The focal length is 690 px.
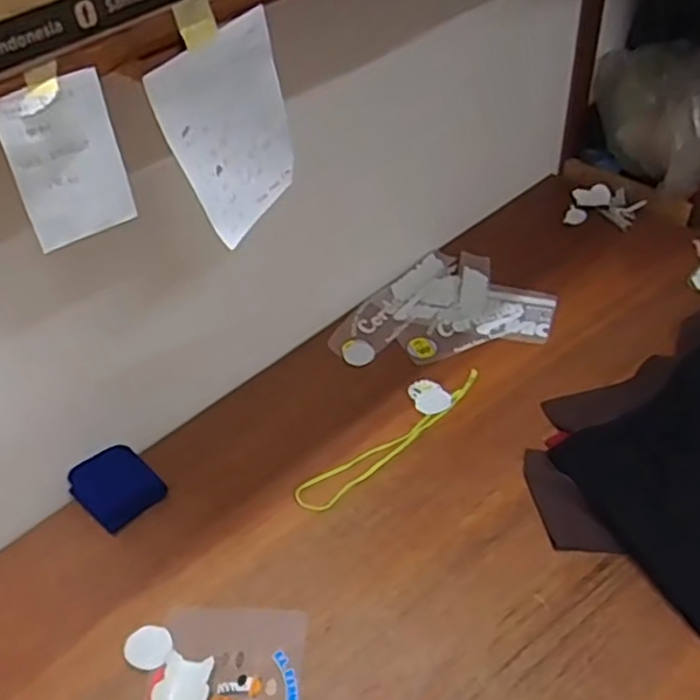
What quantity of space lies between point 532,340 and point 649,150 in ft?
1.542

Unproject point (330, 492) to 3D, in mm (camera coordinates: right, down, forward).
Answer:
(-29, 215, 1002)

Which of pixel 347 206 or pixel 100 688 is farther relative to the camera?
pixel 347 206

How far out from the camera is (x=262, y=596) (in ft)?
2.920

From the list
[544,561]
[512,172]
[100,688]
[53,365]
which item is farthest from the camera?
[512,172]

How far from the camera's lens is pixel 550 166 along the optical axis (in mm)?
1577

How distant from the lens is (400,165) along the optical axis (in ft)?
4.614

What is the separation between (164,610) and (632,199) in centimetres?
119.8

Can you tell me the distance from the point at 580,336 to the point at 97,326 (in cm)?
80.1

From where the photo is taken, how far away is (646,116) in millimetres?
1357

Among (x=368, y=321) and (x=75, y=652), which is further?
(x=368, y=321)

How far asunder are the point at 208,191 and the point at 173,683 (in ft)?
1.933

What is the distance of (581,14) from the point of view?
142.8 cm

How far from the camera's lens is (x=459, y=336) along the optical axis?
124.2cm

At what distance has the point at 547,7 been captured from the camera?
141.9 cm

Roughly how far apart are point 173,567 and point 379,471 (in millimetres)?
332

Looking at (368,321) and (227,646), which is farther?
(368,321)

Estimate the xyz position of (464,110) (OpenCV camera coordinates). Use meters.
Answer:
(0.230, -0.464, 1.496)

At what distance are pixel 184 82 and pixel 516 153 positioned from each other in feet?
3.683

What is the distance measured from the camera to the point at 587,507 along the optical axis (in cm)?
93.4

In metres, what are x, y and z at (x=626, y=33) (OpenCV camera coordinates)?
(0.540, -0.598, 1.476)

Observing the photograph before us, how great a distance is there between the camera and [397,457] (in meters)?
1.050

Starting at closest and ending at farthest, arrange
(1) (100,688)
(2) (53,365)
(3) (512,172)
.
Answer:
(1) (100,688), (2) (53,365), (3) (512,172)
